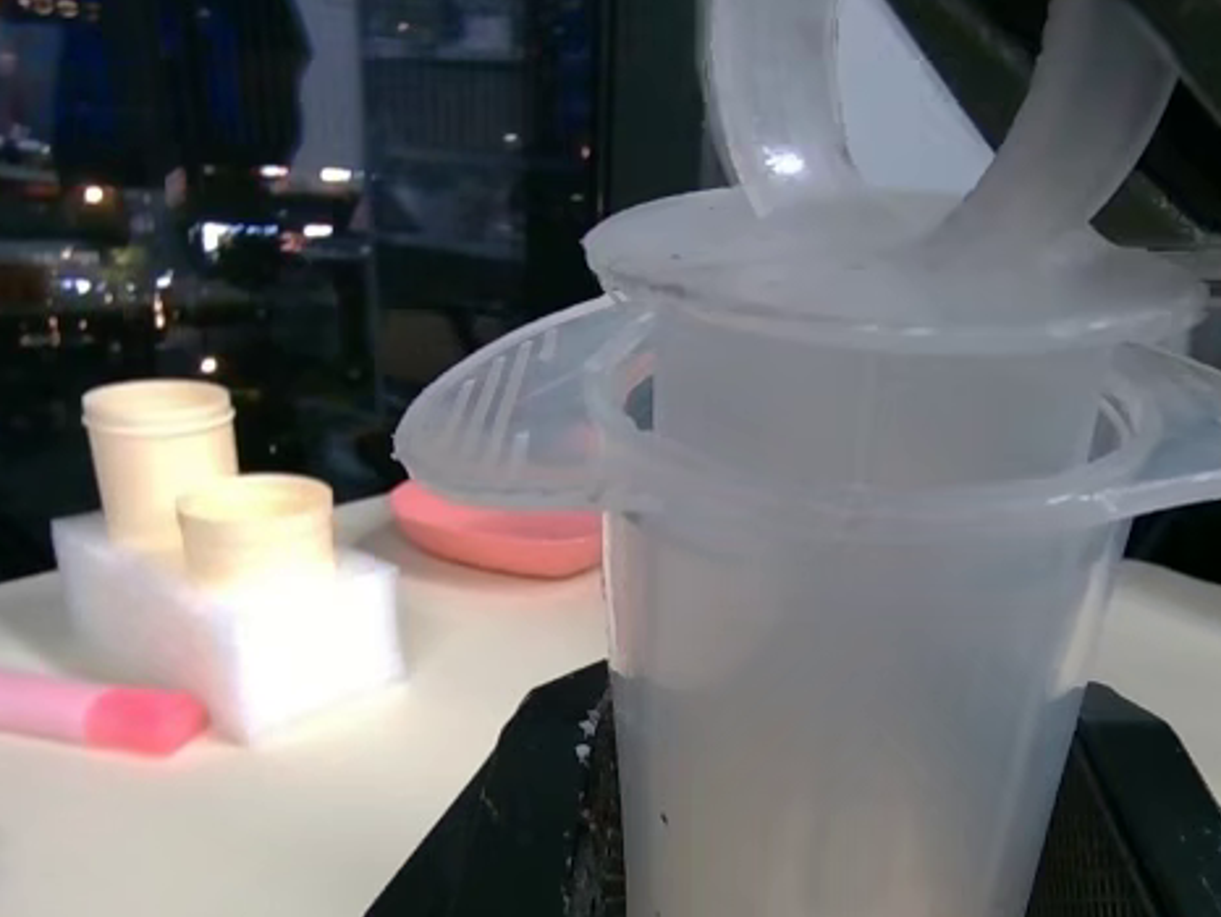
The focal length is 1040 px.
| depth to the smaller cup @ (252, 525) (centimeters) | 40.3 |
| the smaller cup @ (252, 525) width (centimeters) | 5.6 |
